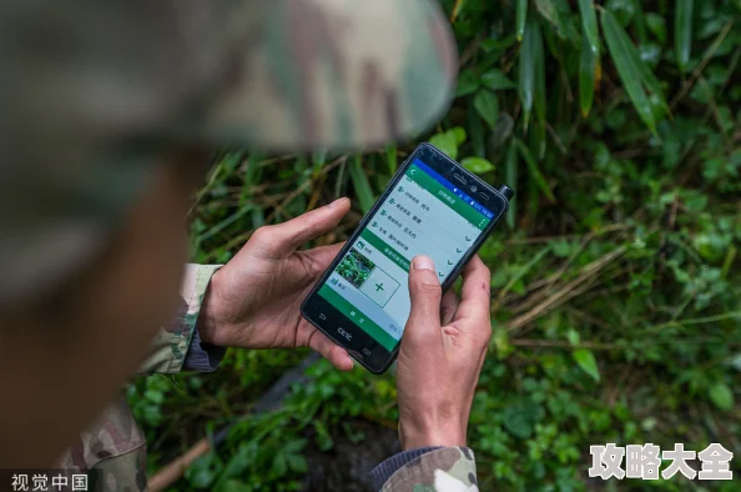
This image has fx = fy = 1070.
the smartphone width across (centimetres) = 8.3
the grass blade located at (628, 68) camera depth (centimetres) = 102.6
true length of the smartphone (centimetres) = 16.4
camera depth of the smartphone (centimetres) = 82.2
